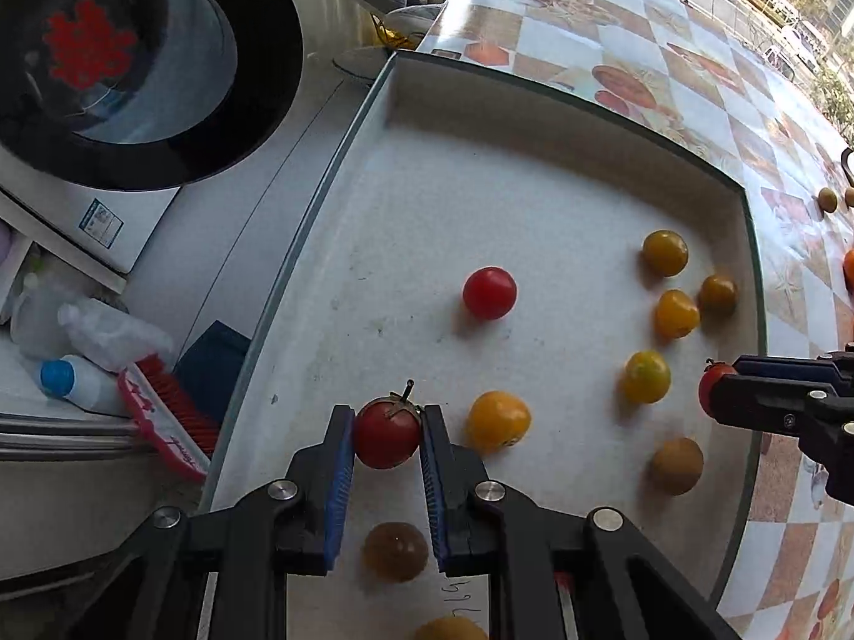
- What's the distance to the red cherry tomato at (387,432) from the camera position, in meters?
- The red cherry tomato at (387,432) appears at a camera distance of 0.108 m.
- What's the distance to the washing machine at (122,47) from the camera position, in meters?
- The washing machine at (122,47) appears at a camera distance of 0.279 m.
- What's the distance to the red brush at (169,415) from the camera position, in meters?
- The red brush at (169,415) appears at a camera distance of 0.502 m.
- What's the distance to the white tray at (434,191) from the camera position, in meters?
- The white tray at (434,191) appears at a camera distance of 0.169 m.
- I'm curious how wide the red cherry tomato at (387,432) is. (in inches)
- The red cherry tomato at (387,432) is approximately 0.8 in in width.
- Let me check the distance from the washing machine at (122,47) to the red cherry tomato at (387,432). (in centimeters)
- The Euclidean distance from the washing machine at (122,47) to the red cherry tomato at (387,432) measures 48.8 cm.
